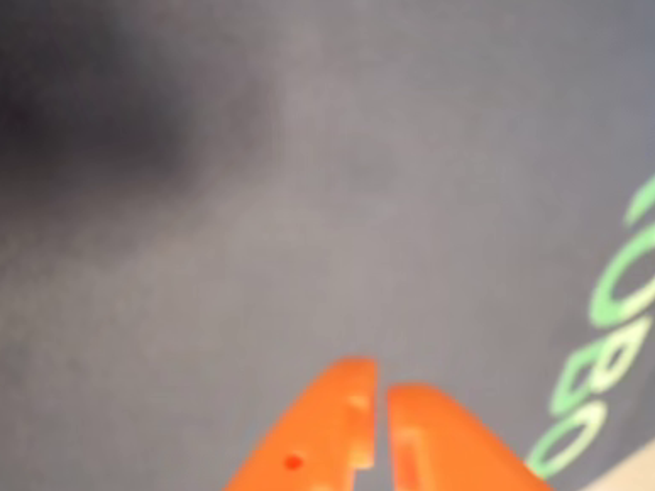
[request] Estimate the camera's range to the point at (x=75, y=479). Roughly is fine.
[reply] about 16 cm
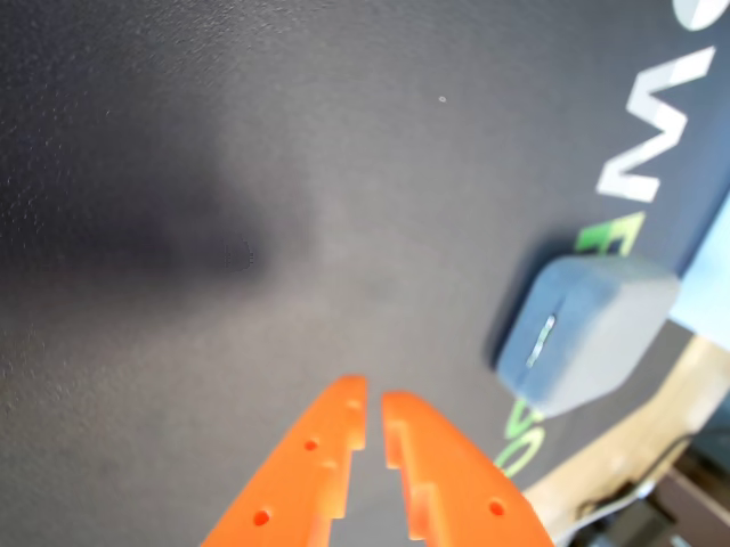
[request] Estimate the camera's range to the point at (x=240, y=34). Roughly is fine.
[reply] about 9 cm
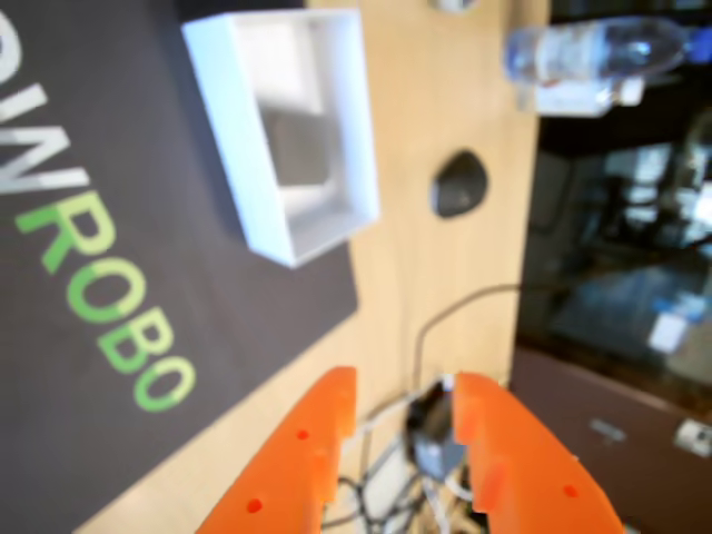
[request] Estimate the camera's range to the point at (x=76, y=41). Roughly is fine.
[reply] about 12 cm
